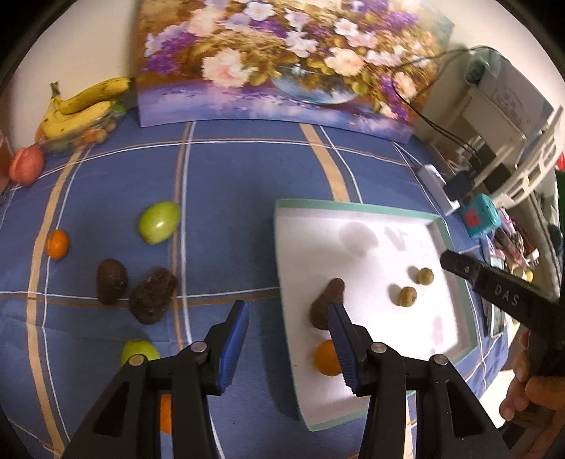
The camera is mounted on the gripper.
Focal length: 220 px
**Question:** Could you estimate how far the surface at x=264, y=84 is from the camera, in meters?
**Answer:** 0.283 m

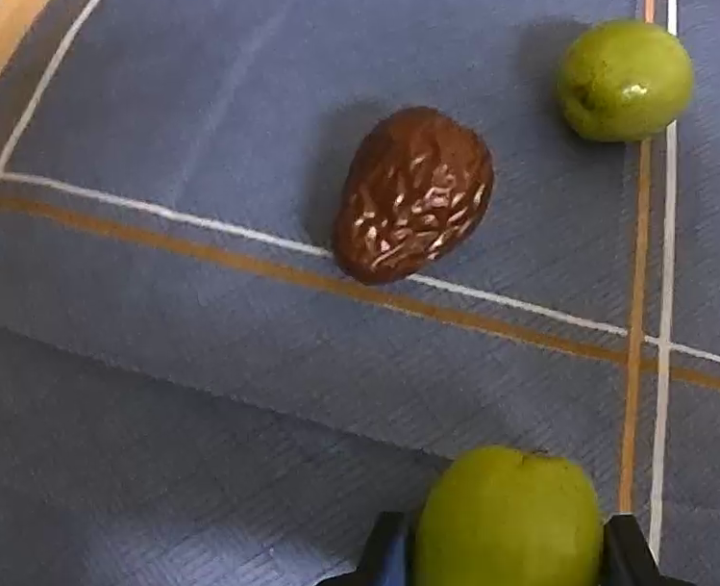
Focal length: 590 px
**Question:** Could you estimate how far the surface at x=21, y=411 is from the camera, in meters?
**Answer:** 0.129 m

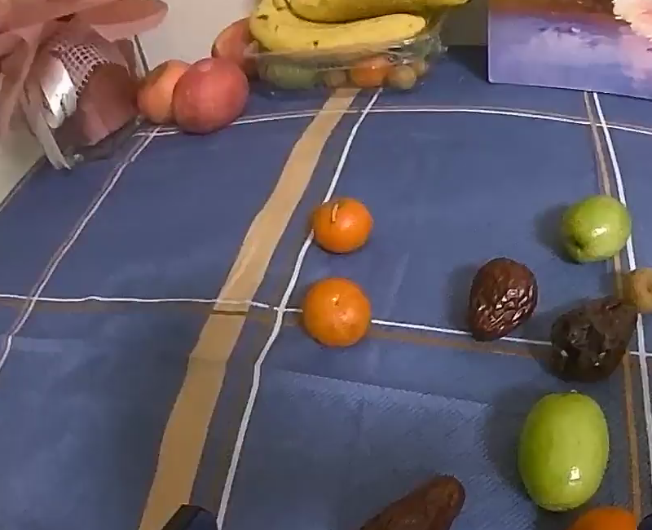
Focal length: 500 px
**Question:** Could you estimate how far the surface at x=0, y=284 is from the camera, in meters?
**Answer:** 0.403 m

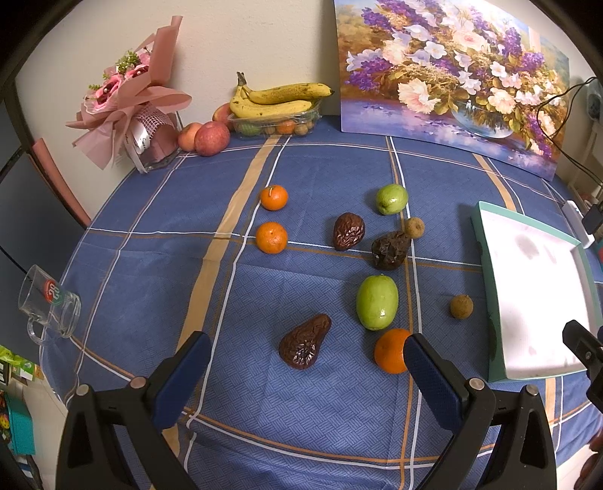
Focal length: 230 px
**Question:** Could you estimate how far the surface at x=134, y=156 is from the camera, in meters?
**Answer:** 0.345 m

